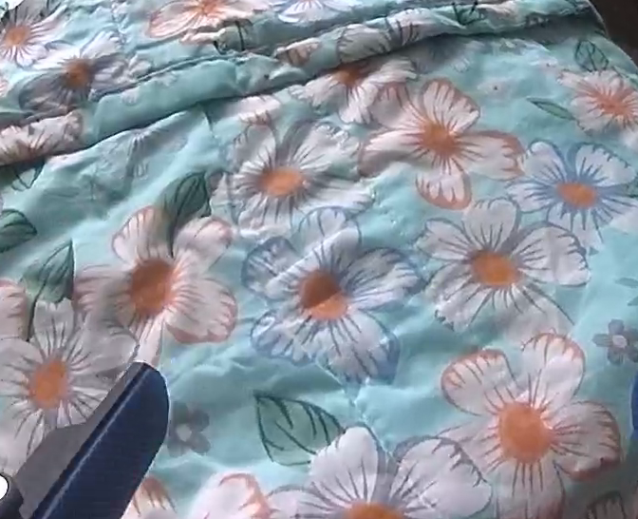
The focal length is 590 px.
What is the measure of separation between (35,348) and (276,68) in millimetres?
171

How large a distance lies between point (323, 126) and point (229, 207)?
2.41 inches

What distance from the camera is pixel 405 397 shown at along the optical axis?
7.47 inches

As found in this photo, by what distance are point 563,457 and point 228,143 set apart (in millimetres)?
183

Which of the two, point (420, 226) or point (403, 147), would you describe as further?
point (403, 147)

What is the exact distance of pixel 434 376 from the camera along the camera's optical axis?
0.194 metres

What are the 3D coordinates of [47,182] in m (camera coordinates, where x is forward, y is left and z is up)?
(0.232, 0.118, 0.030)

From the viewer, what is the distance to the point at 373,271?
0.718 feet

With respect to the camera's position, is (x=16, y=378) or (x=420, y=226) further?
(x=420, y=226)

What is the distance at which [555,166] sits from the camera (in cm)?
24.7

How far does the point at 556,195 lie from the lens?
0.237 m

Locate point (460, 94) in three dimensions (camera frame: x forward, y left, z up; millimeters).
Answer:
(273, -69, 81)

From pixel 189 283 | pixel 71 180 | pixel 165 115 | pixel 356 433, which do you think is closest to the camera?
pixel 356 433

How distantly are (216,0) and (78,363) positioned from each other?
8.28 inches

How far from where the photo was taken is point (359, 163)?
247 mm

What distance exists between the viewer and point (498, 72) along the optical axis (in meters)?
0.279

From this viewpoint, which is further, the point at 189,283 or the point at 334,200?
the point at 334,200

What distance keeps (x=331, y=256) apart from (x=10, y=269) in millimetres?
130

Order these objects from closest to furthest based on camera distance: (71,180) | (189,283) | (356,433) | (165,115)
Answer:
(356,433) < (189,283) < (71,180) < (165,115)

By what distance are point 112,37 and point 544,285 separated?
0.240 meters

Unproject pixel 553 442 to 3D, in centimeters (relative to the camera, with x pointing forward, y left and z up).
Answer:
(17.5, -7.5, -6.2)

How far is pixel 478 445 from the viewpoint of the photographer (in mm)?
177

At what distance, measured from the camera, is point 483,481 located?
0.169 m
